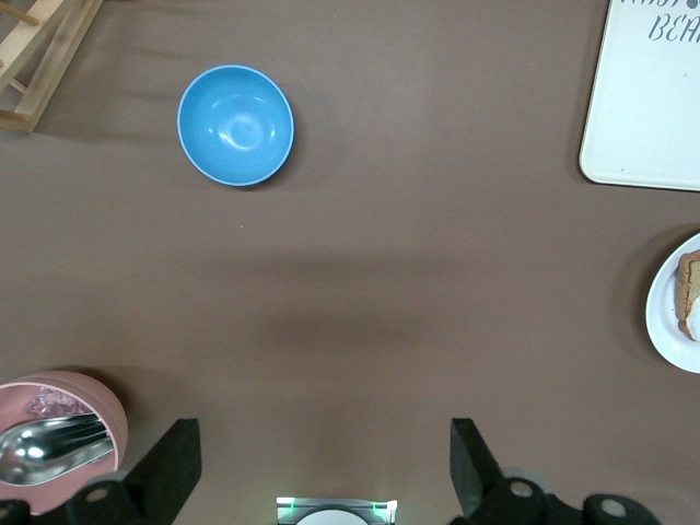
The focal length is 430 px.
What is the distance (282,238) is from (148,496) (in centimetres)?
47.1

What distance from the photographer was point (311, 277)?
0.587 m

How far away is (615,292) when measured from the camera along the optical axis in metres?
0.605

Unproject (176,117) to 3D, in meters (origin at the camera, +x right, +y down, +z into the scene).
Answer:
(-0.223, -0.189, 0.532)

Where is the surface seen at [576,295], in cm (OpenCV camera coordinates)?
(32.0, 4.1, 60.4)

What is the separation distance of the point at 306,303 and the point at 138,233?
24.5 centimetres

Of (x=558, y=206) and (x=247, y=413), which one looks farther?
(x=247, y=413)

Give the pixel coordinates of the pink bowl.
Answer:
(82, 475)

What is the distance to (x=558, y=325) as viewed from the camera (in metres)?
0.614

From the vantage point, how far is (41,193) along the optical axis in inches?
21.64

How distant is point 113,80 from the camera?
519mm

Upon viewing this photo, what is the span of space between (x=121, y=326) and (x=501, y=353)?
1.799ft

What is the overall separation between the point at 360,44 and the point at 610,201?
0.393 meters

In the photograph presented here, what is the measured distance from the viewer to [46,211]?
555mm

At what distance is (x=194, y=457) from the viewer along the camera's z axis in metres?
0.146

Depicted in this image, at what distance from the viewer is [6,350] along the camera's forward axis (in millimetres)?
601

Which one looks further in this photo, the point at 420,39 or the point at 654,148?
the point at 654,148

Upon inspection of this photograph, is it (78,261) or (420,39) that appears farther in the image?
(78,261)

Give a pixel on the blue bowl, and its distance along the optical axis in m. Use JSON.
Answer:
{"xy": [237, 123], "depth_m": 0.523}
